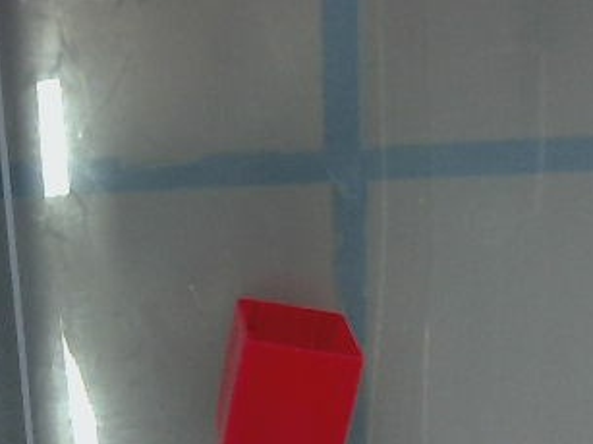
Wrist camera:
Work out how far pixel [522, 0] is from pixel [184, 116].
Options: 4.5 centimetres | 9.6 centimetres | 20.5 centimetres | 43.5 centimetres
9.6 centimetres
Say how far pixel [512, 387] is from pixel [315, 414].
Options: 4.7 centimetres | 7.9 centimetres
7.9 centimetres
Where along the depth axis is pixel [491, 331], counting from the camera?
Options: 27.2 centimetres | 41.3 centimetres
27.2 centimetres
